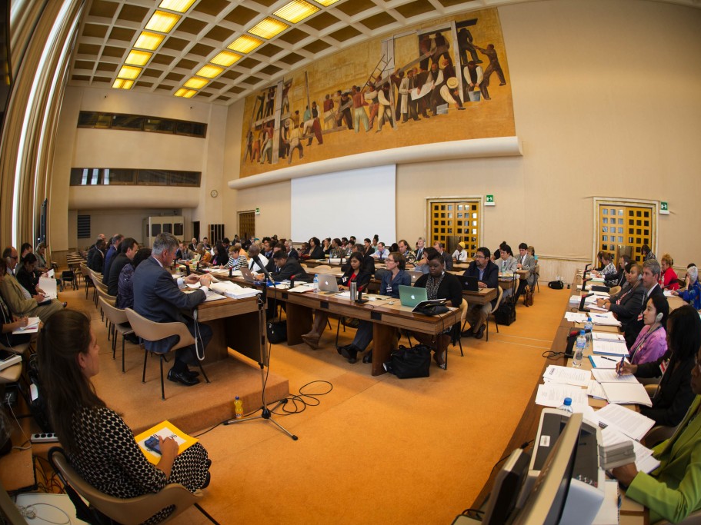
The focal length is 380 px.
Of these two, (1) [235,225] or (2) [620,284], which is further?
(1) [235,225]

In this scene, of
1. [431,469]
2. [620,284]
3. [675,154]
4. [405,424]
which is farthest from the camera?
[675,154]

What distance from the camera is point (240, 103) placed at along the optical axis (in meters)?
19.1

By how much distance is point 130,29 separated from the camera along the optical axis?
40.1 ft

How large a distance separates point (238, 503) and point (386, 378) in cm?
229

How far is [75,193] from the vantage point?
1740cm

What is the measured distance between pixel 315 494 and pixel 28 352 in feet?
12.9

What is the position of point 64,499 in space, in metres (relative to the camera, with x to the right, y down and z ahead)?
(-1.62, 1.34, 2.22)

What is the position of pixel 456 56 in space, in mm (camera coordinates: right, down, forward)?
(3105, -6007, 11047)

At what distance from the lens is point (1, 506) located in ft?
5.70

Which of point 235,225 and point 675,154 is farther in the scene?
point 235,225

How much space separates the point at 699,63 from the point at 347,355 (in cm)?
1087

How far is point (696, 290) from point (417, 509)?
5.60m

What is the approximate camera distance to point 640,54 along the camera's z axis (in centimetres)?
928

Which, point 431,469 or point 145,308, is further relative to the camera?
point 145,308

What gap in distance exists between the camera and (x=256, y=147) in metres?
18.0

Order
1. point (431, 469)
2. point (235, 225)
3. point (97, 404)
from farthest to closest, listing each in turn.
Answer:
point (235, 225), point (431, 469), point (97, 404)

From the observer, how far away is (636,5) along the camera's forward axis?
30.2ft

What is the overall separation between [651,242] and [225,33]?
14.1m

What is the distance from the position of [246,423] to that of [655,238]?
10689 mm

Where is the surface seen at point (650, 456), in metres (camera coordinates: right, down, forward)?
(1.38, 0.90, 1.71)

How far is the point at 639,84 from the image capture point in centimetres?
932

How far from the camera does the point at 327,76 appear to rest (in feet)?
46.9
